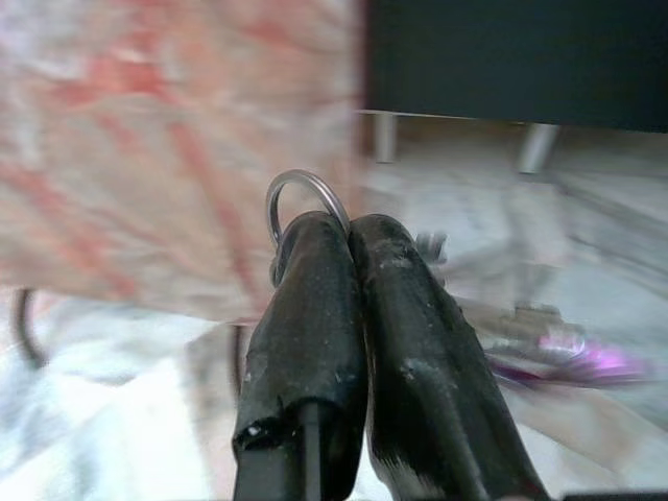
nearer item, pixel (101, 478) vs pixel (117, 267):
pixel (117, 267)
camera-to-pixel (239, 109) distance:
0.362 metres
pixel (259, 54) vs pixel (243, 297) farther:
pixel (243, 297)
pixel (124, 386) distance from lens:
0.832 metres
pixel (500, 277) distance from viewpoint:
0.927 metres
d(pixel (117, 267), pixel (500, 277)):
0.750 metres
